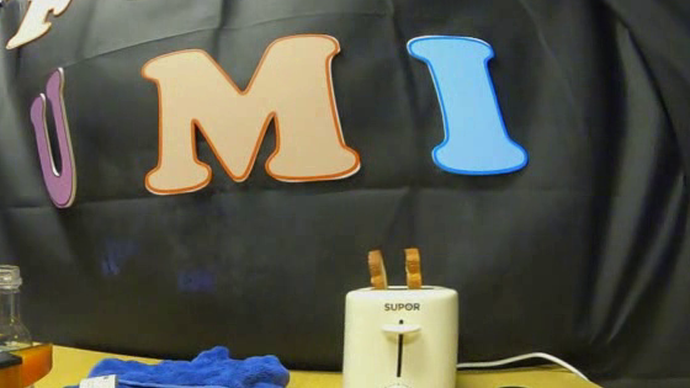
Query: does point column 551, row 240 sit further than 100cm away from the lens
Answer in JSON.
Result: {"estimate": false}
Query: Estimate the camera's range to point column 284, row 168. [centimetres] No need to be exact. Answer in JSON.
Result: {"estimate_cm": 65}
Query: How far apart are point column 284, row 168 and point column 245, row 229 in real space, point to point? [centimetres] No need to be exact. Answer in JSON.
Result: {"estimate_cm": 13}
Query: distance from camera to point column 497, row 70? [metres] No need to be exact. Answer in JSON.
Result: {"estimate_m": 0.67}
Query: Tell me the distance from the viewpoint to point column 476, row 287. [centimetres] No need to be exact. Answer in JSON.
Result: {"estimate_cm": 60}
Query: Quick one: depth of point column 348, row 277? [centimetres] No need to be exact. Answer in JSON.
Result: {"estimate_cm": 62}
